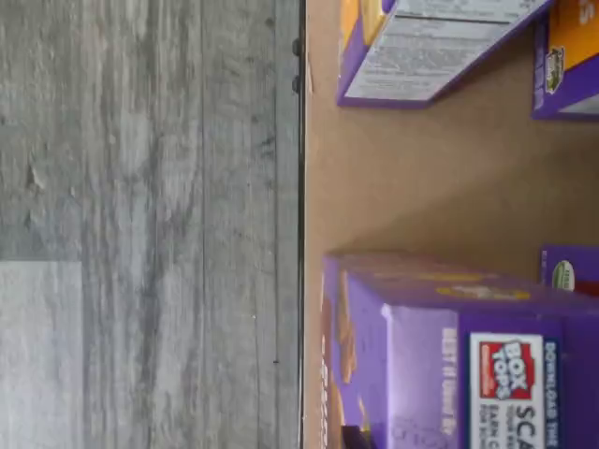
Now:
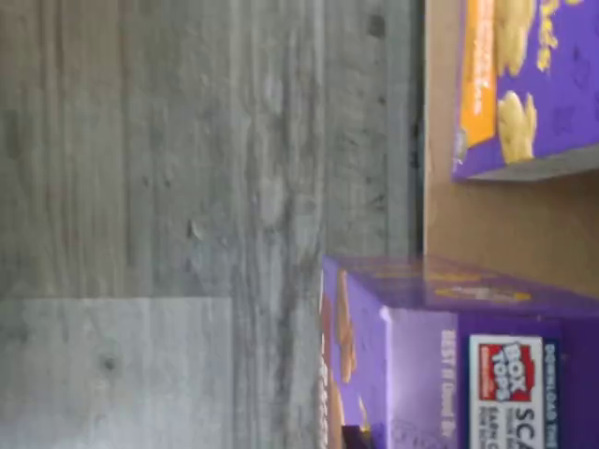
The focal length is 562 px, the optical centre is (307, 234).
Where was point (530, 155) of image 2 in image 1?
[378, 9]
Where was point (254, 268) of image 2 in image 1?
[111, 225]
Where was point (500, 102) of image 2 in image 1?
out of view
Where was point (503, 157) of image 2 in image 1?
[361, 36]
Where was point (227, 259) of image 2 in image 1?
[78, 213]
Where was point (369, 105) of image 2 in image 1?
[254, 27]
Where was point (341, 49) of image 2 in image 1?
out of view
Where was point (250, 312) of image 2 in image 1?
[106, 279]
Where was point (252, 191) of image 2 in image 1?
[109, 129]
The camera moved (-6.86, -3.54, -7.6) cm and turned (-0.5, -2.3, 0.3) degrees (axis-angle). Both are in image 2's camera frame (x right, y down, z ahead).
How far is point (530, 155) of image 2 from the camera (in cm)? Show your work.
Same point in image 1: (378, 9)
Lens distortion: small
With the camera's turn undone = (378, 9) rotated by (0.5, 2.3, -0.3) degrees = (400, 2)
Disparity in y = 2 - 155 = -153 px
Pixels from centre = 2 - 234 = -232 px
Depth = (focal length * move down - pixels from centre * move ahead) / disparity = (562 * (-3.54) - (-232) * (-7.6)) / (-153) = (-1989.48 - 1763.2) / (-153) = -3752.68 / (-153) = 24.5 cm
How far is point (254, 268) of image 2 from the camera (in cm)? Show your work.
Same point in image 1: (111, 225)
Lens distortion: small
With the camera's turn undone = (111, 225) rotated by (0.5, 2.3, -0.3) degrees = (136, 221)
Disparity in x = 136 - 254 = -118 px
Pixels from centre = 136 - 307 = -171 px
Depth = (focal length * move right - pixels from centre * move ahead) / disparity = (562 * (-6.86) - (-171) * (-7.6)) / (-118) = (-3855.32 - 1299.6) / (-118) = -5154.92 / (-118) = 43.7 cm
